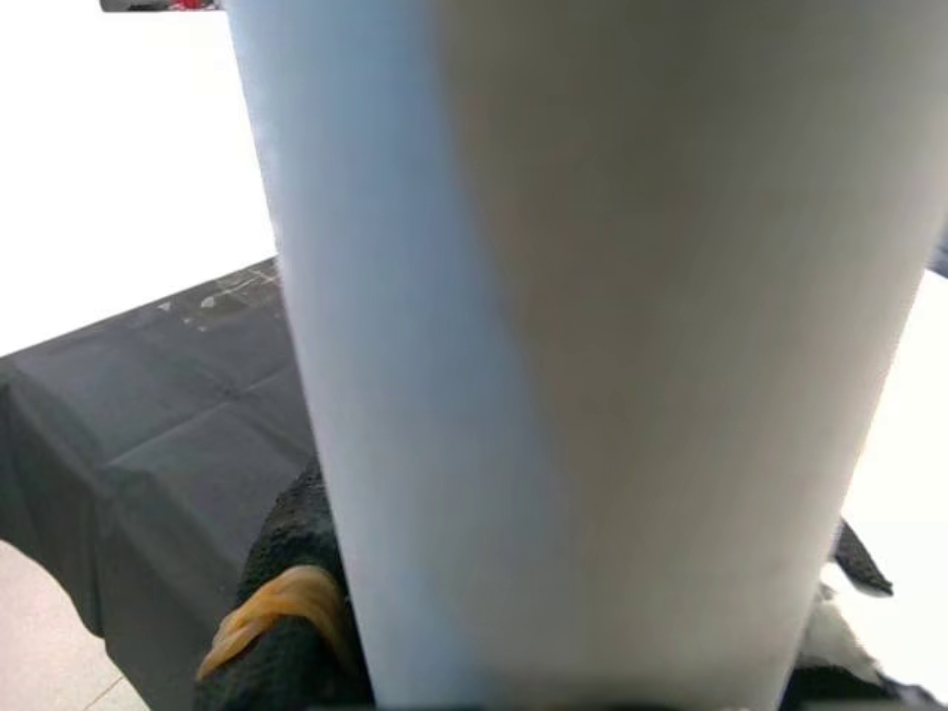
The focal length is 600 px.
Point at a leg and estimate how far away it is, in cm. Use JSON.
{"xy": [594, 326], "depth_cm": 4.3}
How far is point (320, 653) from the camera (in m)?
0.06
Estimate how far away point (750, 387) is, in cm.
4.6
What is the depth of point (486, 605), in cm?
5.6
